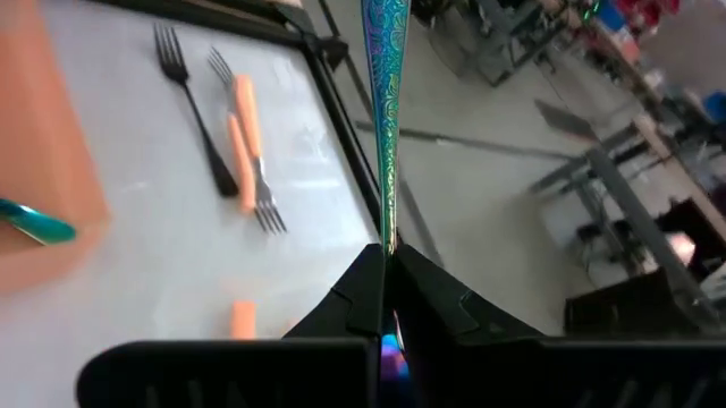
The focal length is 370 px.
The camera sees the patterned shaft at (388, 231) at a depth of 4 inches.
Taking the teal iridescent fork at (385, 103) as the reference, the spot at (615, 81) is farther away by 199 inches.
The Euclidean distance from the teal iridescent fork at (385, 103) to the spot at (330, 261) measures 11 inches.
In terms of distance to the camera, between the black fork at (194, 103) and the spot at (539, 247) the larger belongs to the spot at (539, 247).
